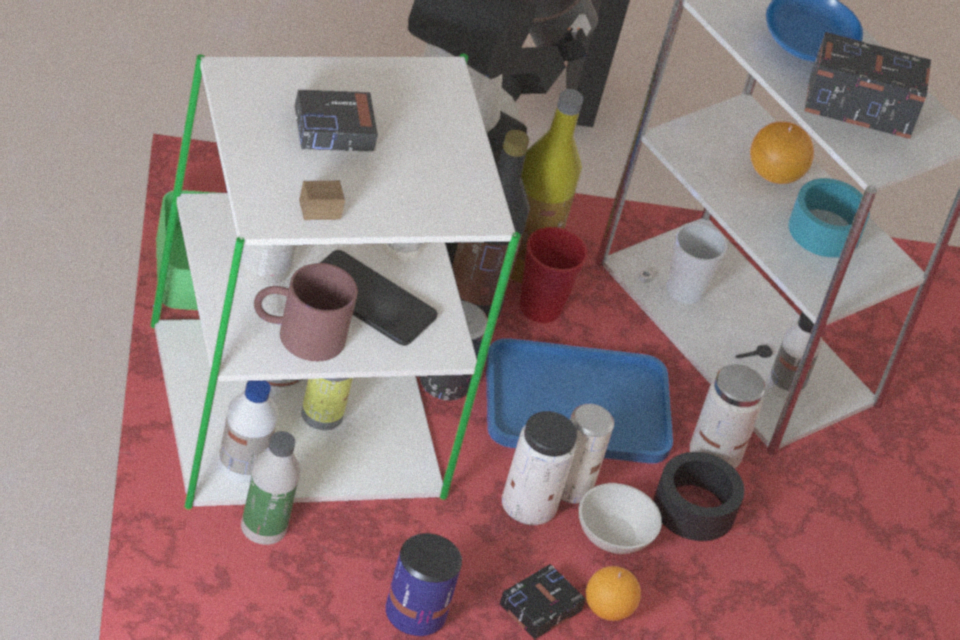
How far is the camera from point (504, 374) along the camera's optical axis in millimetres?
4300

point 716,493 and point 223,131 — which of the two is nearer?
point 223,131

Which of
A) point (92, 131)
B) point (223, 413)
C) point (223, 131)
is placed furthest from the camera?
point (92, 131)

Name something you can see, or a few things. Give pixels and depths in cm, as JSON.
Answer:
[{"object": "bottle", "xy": [792, 357], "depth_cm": 430.4}, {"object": "box", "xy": [868, 85], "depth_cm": 399.3}]

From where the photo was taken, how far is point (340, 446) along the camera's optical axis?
4156 millimetres

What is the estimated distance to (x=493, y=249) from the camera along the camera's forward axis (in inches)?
167.39

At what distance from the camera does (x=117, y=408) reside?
202.89 inches

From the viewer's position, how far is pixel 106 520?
499.8 centimetres

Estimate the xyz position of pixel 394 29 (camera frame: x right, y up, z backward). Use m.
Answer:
(-0.149, 0.506, -5.874)

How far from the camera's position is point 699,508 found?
4144 mm

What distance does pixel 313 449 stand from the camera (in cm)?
414.4

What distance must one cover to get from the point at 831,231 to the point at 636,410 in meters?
0.35

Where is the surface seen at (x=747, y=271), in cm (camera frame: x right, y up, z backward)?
(35.7, 6.5, -450.6)

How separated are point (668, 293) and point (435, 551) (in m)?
0.67

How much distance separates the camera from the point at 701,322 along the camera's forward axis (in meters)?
4.42

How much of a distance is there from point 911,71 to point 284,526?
0.92 m

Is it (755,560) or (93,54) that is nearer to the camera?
(755,560)

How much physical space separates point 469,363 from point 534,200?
405mm
